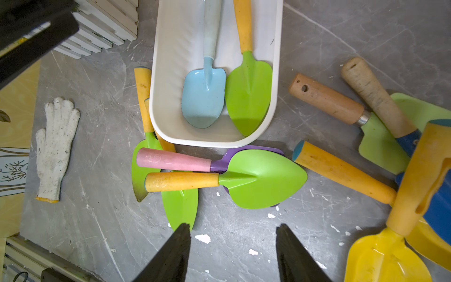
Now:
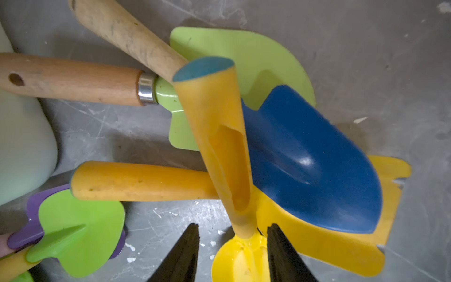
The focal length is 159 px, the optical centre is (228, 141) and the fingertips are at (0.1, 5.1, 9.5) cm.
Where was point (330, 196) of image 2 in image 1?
out of view
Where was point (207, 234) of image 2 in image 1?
[345, 225]
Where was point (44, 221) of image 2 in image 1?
[233, 162]
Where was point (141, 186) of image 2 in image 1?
[341, 168]
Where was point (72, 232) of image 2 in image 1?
[248, 177]
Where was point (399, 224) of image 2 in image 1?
out of view
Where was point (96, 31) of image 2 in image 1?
[354, 81]
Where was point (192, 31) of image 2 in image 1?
[407, 97]
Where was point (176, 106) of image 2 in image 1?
[373, 132]
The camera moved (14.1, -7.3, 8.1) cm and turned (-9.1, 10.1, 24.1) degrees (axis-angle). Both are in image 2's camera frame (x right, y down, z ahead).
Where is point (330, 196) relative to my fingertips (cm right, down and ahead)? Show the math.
In image 1: out of view, so can't triangulate
Depth by eye ~ 9.4 cm
Right of the camera ~ 6.1 cm
Down from the camera ~ 3.0 cm
Offset = (right, down, depth) - fingertips = (6.1, 3.0, 9.4) - (0.1, 5.1, 9.5) = (6.0, -2.1, -0.1) cm
Between the fingers? no
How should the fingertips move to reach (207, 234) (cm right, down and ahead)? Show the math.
In image 1: (345, 225)
Lens distortion: small
Without the rotation = (345, 225) rotated by (9.1, -10.1, -24.1) degrees = (318, 148)
Disparity in x = 318 - 207 = 111 px
Pixels from centre = 318 - 228 = 90 px
Depth = (focal length * move right - pixels from centre * move ahead) / disparity = (159 * 14.1 - 90 * 8.1) / 111 = (2241.9 - 729) / 111 = 1512.9 / 111 = 13.6 cm
Right of the camera ~ -1.8 cm
Down from the camera ~ 7.5 cm
Offset = (right, down, depth) - fingertips = (-1.8, 7.5, 13.6) - (0.1, 5.1, 9.5) = (-1.9, 2.4, 4.1) cm
Between the fingers? no
